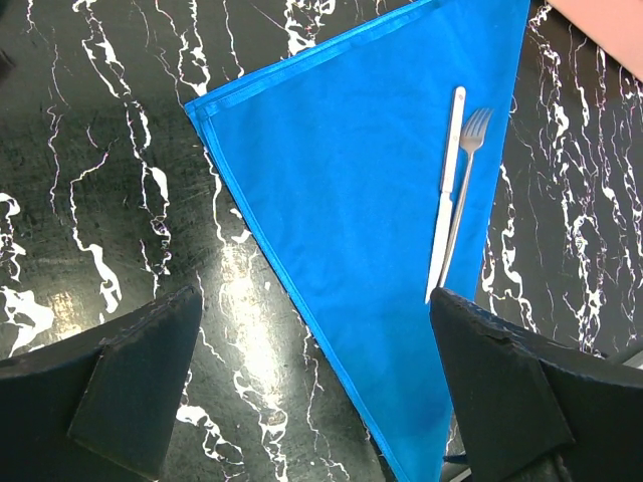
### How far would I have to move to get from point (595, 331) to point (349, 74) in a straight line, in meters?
I'd say 0.493 m.

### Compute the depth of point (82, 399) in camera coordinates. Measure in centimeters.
7.3 cm or so.

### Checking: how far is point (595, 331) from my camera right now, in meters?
0.549 m from the camera.

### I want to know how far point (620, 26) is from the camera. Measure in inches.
The depth is 19.3 in.

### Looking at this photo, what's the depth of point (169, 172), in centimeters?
Somewhere near 30.8 cm.

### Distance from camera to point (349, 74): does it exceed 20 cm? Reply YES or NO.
YES.

